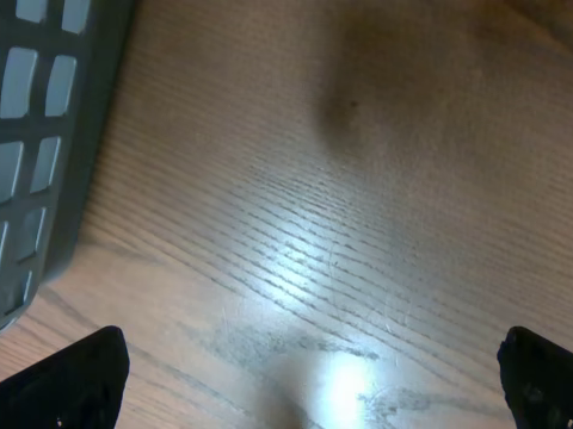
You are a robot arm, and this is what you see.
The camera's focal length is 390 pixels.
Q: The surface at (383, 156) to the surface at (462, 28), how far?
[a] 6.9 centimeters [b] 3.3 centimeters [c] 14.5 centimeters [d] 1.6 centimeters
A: a
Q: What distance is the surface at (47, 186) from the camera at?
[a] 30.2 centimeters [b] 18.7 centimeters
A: b
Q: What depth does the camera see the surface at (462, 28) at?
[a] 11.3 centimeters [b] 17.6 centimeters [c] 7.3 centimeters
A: b
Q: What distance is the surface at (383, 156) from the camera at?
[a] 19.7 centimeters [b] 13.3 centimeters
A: a
